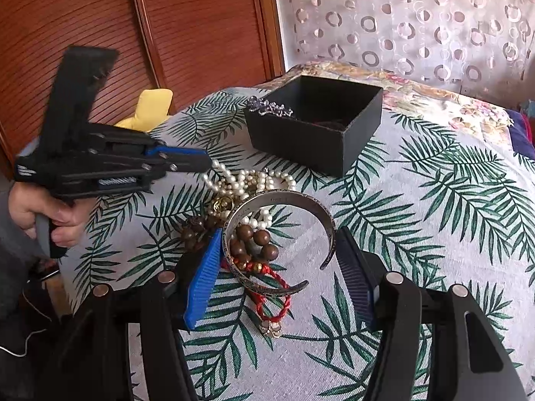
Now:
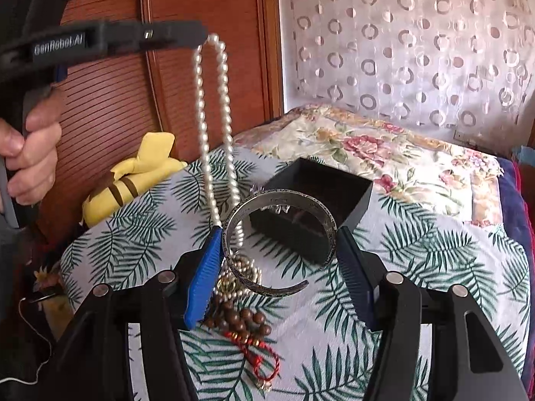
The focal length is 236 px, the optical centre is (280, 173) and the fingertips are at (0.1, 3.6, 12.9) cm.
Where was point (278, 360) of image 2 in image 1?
[288, 292]
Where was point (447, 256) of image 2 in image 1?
[476, 169]
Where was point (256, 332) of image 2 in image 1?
[259, 257]
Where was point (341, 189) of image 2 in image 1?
[349, 102]
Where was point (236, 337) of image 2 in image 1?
[232, 261]
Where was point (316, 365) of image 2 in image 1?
[340, 297]
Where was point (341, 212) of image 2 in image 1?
[349, 113]
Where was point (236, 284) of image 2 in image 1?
[234, 205]
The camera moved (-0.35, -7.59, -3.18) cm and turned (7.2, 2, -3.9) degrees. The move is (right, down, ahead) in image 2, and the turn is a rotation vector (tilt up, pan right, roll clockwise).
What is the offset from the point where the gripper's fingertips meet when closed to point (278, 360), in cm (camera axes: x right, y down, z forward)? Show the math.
In image 1: (288, 292)
Lens distortion: too large to triangulate
Depth ≈ 17.0 cm
Right of the camera ≈ -0.2 cm
Down from the camera ≈ 17.8 cm
From the fingertips = (right, down, depth) − fingertips = (-0.2, 17.8, 17.0) − (0.1, 3.6, 12.9) = (-0.3, 14.2, 4.1) cm
Between the fingers? no
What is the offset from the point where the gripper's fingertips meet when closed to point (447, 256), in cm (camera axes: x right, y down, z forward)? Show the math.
In image 1: (476, 169)
Lens distortion: too large to triangulate
Depth ≈ 24.7 cm
Right of the camera ≈ 22.9 cm
Down from the camera ≈ 11.4 cm
From the fingertips = (right, down, depth) − fingertips = (22.9, 11.4, 24.7) − (0.1, 3.6, 12.9) = (22.8, 7.8, 11.8) cm
Between the fingers? no
